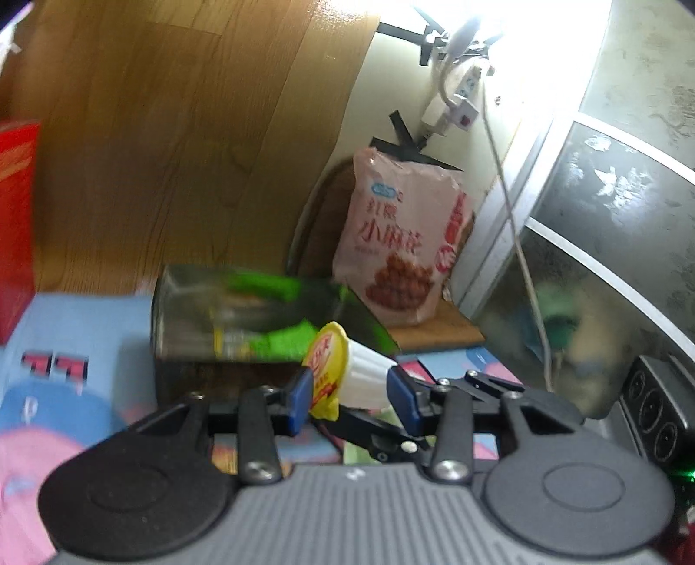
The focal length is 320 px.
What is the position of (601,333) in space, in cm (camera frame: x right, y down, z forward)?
(48.0, 6.8, 49.4)

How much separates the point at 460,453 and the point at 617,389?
2.110 ft

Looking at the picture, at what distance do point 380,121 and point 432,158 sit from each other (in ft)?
0.392

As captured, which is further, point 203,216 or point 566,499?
point 203,216

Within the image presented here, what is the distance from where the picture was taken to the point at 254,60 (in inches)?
10.40

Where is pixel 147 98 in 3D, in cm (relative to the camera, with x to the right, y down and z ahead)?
(-21.3, -20.4, 23.2)

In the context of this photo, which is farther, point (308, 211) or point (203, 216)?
point (308, 211)

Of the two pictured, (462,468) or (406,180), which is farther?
(406,180)

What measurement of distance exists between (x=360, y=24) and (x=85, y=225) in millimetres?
405

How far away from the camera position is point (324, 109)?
13.24 inches

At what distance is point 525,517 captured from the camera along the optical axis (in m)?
0.042

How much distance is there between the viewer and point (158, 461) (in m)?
0.056

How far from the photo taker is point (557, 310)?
0.574m

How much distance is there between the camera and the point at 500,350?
2.218 ft

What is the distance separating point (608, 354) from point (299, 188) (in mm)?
624

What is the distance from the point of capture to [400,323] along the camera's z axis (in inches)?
19.35

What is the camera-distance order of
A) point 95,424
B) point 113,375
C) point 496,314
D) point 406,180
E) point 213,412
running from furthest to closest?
point 496,314, point 406,180, point 113,375, point 95,424, point 213,412

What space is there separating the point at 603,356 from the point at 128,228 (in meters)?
0.799

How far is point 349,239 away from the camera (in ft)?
1.387

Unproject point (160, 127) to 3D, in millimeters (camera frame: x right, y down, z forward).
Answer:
(-205, -179, 259)

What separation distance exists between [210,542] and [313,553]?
0.018m

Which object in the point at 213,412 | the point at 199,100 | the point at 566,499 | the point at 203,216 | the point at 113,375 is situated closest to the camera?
the point at 566,499

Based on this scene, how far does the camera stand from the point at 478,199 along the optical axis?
629 mm
